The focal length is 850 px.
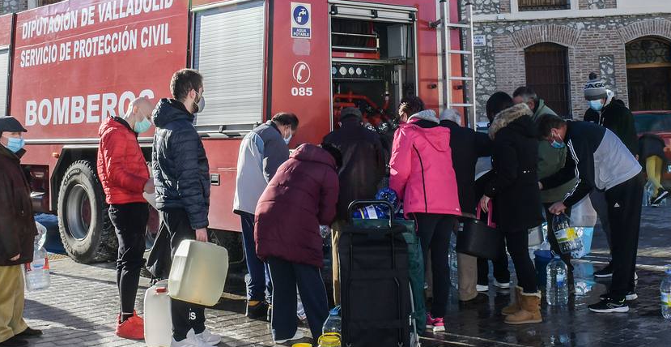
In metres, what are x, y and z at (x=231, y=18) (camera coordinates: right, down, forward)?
(-0.94, -1.40, 7.59)

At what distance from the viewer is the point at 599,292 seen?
770 centimetres

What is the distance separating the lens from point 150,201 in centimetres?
641

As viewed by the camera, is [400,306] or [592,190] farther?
[592,190]

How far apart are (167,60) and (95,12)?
5.95 feet

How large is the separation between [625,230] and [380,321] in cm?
272

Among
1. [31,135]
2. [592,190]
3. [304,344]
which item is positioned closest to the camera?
[304,344]

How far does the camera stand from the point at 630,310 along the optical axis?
688cm

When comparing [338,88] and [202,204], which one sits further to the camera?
[338,88]

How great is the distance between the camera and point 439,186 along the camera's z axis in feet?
20.5

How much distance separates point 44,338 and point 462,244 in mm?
3231

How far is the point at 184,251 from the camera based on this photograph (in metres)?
5.63

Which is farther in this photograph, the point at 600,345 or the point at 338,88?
the point at 338,88

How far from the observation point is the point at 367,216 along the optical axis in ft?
17.0

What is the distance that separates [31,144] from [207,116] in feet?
13.0

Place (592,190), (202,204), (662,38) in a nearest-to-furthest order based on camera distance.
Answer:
(202,204) → (592,190) → (662,38)

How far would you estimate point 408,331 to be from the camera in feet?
16.6

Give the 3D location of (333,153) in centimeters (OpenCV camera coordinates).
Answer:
(-2, -14, 604)

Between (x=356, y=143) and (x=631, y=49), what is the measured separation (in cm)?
1568

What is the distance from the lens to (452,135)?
21.3 ft

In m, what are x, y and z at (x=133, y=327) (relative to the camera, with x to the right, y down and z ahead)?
(-1.50, 1.14, 6.39)

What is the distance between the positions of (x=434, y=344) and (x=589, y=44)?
15.3 m

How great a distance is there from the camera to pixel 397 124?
26.9ft
